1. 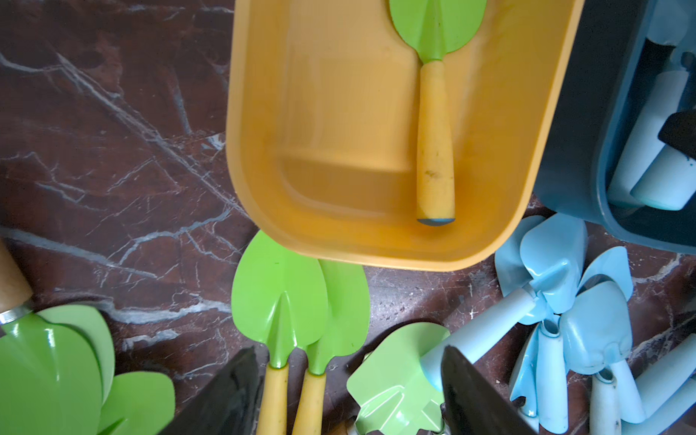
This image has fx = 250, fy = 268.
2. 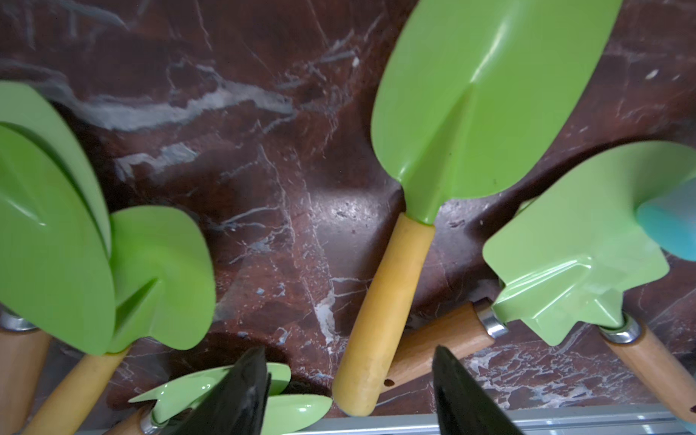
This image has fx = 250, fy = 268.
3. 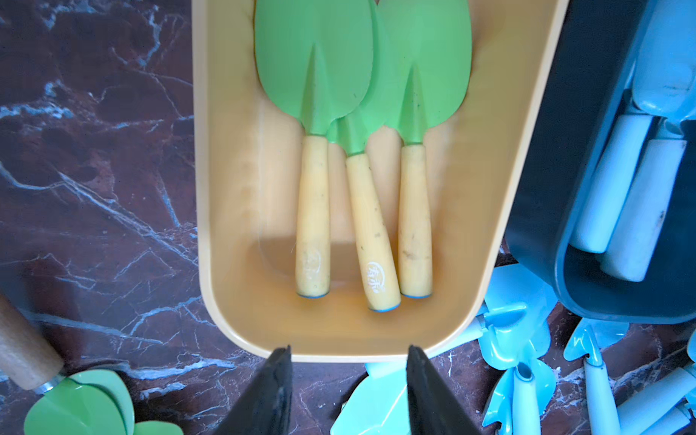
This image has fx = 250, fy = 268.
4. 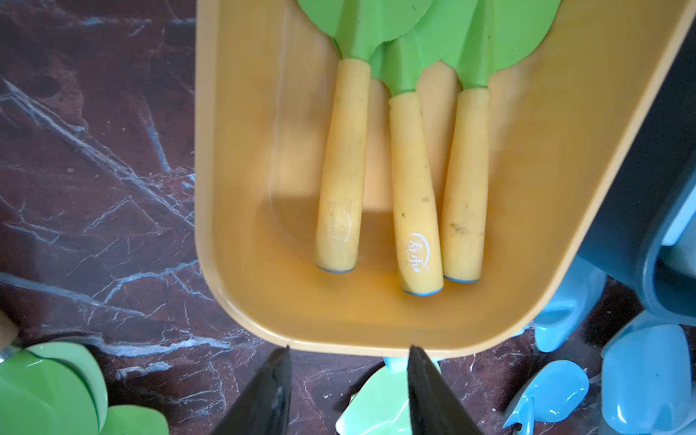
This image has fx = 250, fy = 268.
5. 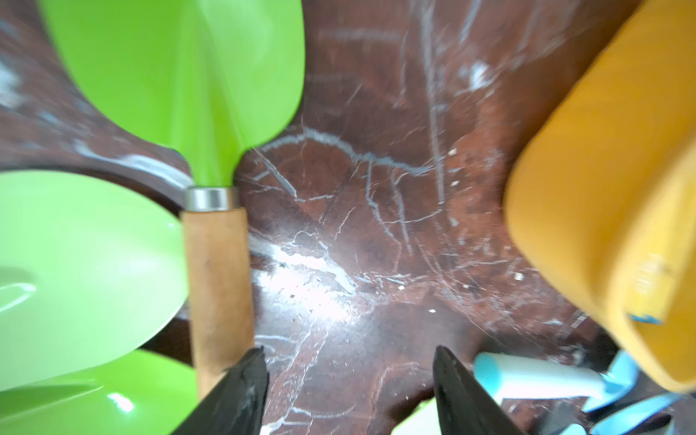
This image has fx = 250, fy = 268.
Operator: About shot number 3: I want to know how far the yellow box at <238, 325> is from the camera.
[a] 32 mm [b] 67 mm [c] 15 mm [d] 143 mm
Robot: [d] 143 mm
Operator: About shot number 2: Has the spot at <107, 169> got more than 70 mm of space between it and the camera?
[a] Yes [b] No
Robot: [a] Yes
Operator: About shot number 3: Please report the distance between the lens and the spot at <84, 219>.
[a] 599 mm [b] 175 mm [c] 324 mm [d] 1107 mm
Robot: [b] 175 mm
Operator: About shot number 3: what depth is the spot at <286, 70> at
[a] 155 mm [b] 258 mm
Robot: [a] 155 mm
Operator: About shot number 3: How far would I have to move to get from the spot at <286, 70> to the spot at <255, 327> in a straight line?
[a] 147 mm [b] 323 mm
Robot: [a] 147 mm
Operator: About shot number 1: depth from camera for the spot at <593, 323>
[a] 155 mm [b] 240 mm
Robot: [b] 240 mm
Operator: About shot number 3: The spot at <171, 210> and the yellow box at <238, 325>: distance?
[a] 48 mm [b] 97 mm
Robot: [b] 97 mm
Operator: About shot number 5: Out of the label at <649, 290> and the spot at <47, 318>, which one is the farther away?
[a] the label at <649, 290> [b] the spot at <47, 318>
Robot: [a] the label at <649, 290>
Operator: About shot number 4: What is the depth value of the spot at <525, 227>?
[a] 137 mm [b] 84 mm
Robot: [a] 137 mm
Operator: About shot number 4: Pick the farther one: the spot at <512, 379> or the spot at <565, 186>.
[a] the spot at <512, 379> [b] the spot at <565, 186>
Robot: [a] the spot at <512, 379>
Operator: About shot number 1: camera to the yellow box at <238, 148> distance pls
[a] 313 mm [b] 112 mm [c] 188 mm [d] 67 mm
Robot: [b] 112 mm
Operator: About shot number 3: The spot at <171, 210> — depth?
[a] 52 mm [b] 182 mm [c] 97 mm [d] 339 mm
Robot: [b] 182 mm
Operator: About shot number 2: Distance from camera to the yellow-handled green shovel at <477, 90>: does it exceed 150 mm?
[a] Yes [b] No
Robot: [b] No
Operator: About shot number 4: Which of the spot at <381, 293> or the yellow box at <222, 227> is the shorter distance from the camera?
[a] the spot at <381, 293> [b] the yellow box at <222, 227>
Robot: [b] the yellow box at <222, 227>
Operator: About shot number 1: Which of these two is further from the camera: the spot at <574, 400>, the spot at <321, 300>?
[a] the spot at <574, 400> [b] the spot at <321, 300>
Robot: [a] the spot at <574, 400>
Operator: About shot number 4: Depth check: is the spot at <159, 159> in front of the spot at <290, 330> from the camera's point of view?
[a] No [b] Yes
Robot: [a] No
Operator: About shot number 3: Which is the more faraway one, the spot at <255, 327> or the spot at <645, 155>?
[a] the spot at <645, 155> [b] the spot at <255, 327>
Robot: [a] the spot at <645, 155>
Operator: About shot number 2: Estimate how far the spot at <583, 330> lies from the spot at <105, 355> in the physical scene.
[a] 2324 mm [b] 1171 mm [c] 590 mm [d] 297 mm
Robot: [d] 297 mm
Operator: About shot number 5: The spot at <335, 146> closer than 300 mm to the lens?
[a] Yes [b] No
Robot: [a] Yes
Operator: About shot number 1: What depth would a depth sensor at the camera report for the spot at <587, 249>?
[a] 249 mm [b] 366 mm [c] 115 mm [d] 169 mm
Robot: [a] 249 mm
